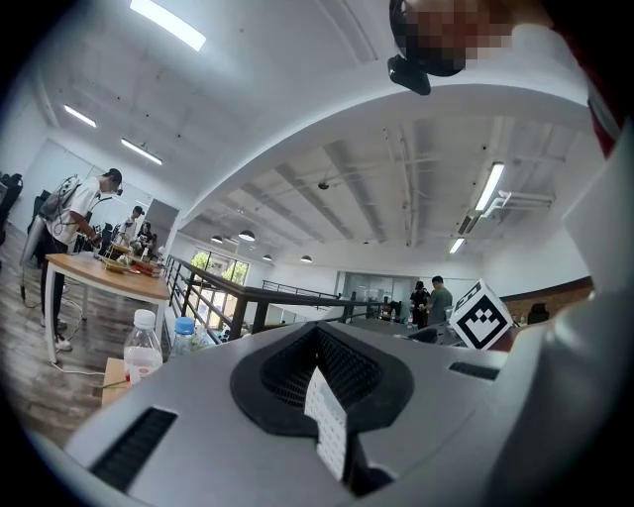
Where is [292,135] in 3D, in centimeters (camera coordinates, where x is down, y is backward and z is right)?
(-88.7, -97.2, -17.6)

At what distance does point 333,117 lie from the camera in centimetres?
78.4

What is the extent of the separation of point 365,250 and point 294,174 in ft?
13.49

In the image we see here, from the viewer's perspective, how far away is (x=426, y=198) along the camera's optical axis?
2892 millimetres

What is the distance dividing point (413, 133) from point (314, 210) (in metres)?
3.59

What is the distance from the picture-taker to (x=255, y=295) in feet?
2.58

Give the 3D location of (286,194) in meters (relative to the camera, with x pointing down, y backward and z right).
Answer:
(-1.702, -4.302, -0.870)

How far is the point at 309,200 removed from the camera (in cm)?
416.0

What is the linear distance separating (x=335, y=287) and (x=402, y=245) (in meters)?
3.23

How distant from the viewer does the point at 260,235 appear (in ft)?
22.49

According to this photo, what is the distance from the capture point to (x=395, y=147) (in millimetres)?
1984

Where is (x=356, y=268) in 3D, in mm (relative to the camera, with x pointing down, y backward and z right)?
(730, -6026, 1658)

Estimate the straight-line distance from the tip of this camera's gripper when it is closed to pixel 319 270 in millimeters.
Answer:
6657

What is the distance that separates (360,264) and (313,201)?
3250 millimetres

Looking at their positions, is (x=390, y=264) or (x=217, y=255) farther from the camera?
(x=217, y=255)

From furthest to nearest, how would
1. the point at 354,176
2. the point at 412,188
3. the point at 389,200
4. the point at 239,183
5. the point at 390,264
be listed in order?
1. the point at 390,264
2. the point at 389,200
3. the point at 354,176
4. the point at 412,188
5. the point at 239,183

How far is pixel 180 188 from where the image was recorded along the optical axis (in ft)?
11.12

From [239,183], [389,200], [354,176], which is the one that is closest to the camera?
[239,183]

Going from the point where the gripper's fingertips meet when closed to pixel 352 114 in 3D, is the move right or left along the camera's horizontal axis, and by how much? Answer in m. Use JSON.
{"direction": "right", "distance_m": 0.221}

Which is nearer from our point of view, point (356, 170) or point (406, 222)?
point (356, 170)

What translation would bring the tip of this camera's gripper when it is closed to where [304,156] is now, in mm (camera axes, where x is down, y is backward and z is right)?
(-2051, -2758, -244)

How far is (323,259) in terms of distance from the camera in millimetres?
6790

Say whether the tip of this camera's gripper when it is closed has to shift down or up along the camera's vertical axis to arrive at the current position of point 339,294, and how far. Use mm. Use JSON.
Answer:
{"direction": "down", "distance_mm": 1749}

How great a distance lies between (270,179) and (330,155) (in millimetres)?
1922

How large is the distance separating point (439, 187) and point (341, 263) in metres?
4.58

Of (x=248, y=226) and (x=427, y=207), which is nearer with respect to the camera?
(x=427, y=207)

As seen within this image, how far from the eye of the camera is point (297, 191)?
3.94 meters
